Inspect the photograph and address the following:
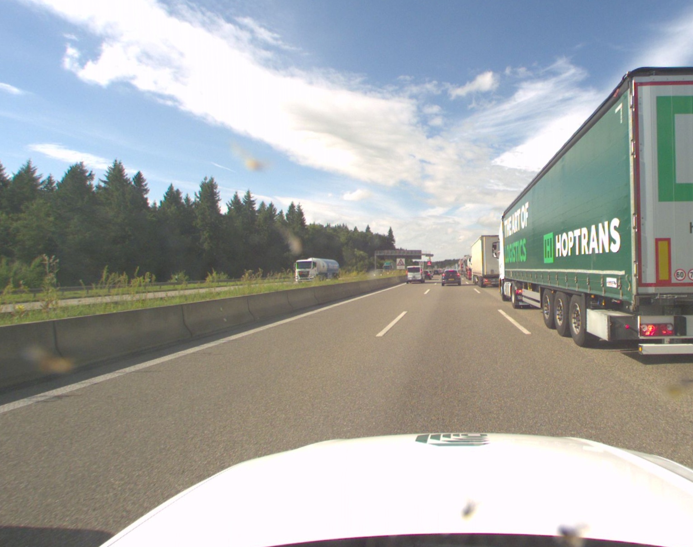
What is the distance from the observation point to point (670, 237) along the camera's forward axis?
490cm

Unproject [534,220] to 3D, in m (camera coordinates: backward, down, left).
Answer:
(-11.16, -1.42, -5.17)

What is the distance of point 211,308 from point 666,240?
1155 cm

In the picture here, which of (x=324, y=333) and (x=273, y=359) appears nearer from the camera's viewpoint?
(x=273, y=359)

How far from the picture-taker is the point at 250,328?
13.3m

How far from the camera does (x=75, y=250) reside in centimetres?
8560

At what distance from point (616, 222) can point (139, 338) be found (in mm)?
9642

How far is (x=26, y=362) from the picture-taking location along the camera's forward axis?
8.11m

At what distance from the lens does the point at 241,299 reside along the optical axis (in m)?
15.2

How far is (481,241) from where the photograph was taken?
30895mm

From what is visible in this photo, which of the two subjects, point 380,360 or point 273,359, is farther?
point 273,359

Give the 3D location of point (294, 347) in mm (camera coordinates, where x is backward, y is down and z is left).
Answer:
(-9524, 1509, 943)

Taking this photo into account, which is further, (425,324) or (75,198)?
(75,198)

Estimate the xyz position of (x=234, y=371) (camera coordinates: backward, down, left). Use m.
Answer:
(-7.54, 1.52, 1.64)

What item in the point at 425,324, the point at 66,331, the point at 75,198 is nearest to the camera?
the point at 66,331

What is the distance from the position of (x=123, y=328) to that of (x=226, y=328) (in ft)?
12.2

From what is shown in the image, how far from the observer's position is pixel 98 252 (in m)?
86.7

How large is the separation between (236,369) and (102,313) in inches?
168

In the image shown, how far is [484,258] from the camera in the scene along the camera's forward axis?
1225 inches

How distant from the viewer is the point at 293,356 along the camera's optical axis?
849cm

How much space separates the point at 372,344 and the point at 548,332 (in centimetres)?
410

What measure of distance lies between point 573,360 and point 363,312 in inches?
412

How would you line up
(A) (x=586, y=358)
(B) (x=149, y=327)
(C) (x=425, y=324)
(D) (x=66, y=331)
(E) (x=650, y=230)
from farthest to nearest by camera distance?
(C) (x=425, y=324)
(B) (x=149, y=327)
(D) (x=66, y=331)
(A) (x=586, y=358)
(E) (x=650, y=230)
